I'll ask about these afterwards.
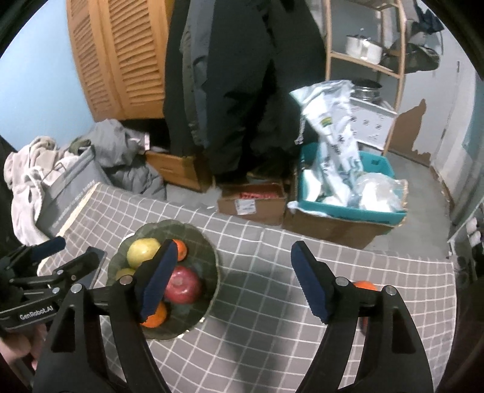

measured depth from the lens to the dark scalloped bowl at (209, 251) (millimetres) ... 337
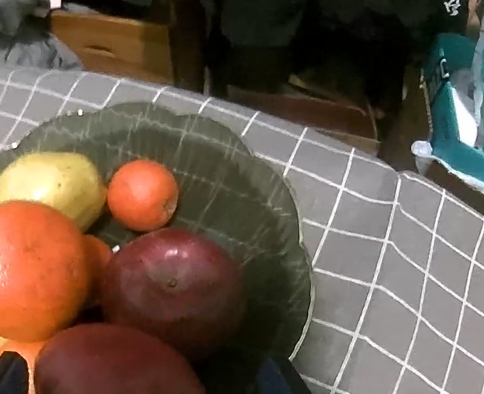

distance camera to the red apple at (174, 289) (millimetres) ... 158
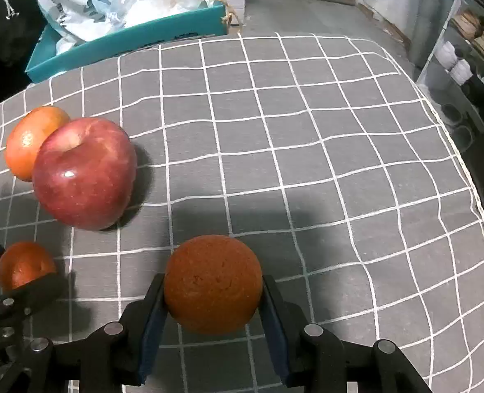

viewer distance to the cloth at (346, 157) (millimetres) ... 181
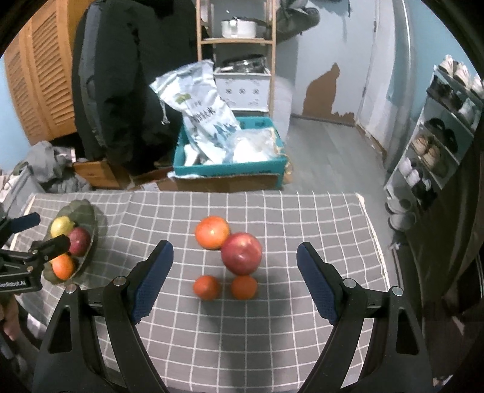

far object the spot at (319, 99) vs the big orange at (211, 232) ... spot at (319, 99)
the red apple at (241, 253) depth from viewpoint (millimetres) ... 288
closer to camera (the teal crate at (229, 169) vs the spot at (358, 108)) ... teal crate at (229, 169)
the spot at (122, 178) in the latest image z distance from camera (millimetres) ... 919
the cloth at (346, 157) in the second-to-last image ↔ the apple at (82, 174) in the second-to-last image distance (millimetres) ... 177
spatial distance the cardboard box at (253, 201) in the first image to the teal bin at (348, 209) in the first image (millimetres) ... 376
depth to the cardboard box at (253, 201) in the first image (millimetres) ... 721
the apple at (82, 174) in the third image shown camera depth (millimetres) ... 114
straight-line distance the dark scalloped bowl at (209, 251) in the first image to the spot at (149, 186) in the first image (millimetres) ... 719
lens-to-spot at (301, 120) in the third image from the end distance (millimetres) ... 690
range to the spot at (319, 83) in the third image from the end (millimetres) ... 757
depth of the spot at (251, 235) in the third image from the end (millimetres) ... 229
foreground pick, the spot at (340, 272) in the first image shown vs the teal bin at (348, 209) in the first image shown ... spot at (340, 272) in the first image shown
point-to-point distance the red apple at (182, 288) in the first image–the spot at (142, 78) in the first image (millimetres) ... 754
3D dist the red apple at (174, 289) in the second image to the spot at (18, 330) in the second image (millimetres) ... 72
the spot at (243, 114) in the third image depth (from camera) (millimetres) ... 203
